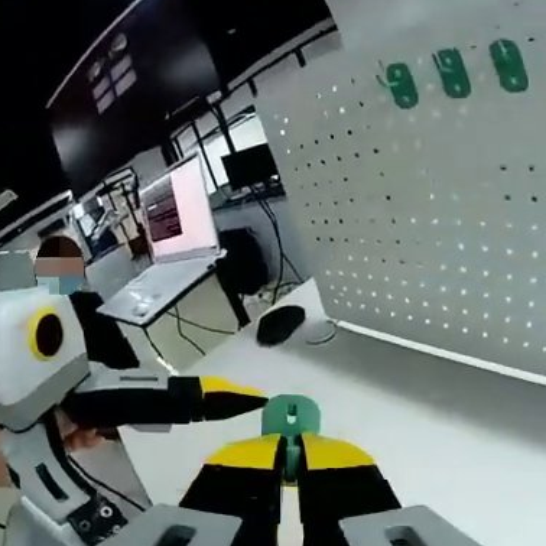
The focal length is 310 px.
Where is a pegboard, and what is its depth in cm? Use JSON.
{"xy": [530, 221], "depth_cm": 19.4}
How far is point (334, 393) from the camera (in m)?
0.37
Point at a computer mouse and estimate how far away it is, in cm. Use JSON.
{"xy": [276, 327], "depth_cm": 53.1}
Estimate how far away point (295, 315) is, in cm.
54.3
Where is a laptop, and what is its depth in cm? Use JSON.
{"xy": [187, 253], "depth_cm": 74.4}
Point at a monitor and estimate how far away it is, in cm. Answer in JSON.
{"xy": [250, 166], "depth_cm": 270.2}
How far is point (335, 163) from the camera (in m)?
0.33
